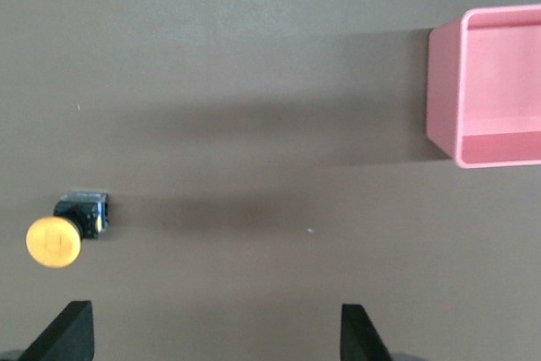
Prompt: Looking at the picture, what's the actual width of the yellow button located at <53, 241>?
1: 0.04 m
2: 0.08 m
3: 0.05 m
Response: 1

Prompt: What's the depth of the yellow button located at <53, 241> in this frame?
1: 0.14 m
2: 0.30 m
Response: 2

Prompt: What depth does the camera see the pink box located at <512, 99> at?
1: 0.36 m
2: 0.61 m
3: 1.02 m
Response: 1

